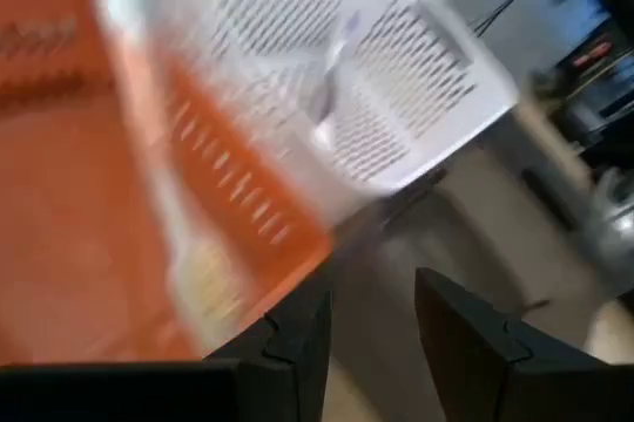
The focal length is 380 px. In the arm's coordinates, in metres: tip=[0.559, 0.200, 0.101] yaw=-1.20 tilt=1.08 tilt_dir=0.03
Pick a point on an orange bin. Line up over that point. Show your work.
Orange bin: at (66, 300)
Where the gripper would land: (255, 358)
Error right in the picture ≈ -0.078 m
Error up in the picture ≈ 0.011 m
Picture right, in the arm's axes = (cos(yaw), sin(yaw)) = (cos(-1.20), sin(-1.20)) = (0.362, -0.932)
Picture up, in the arm's axes = (-sin(yaw), cos(yaw)) = (0.932, 0.362)
Move = error right × picture right + error up × picture up = -0.078 × (0.362, -0.932) + 0.011 × (0.932, 0.362) = (-0.018, 0.077) m
Target = tip + move = (0.559, 0.200) + (-0.018, 0.077) = (0.541, 0.277) m
Distance to move = √((-0.018)² + 0.077²) = 0.079 m
Lined up before the move (within 0.02 m)? 0.079 ≥ 0.02, so no
